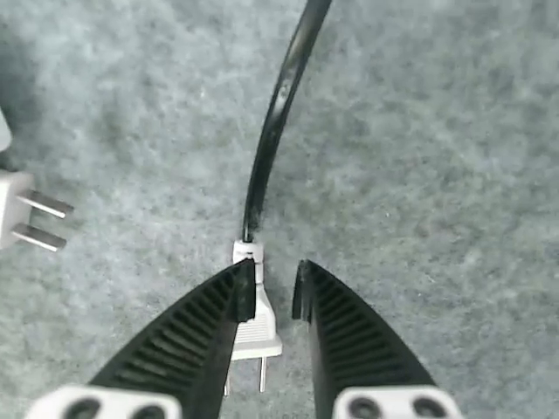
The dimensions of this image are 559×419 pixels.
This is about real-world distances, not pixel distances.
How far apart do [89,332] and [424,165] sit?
0.130m

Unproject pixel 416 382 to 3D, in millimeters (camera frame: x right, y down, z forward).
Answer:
(26, 35, 81)

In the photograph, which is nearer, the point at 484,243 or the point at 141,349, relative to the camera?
the point at 141,349

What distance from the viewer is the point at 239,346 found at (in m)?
0.126

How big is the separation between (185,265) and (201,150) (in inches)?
1.60

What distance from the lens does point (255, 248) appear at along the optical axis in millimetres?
130

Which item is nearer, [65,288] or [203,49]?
[203,49]

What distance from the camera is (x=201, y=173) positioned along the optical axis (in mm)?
123

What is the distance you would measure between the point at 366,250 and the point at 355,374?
2.12 inches

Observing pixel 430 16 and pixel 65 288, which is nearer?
pixel 430 16

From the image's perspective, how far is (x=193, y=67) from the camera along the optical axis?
11.2 cm

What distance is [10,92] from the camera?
4.51 inches

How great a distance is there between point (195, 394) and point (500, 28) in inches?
4.65

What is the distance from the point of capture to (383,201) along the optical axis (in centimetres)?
12.5

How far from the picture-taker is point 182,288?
0.451ft

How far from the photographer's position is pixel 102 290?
0.453 ft

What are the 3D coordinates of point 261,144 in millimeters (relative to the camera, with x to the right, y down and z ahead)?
(-8, -20, 118)
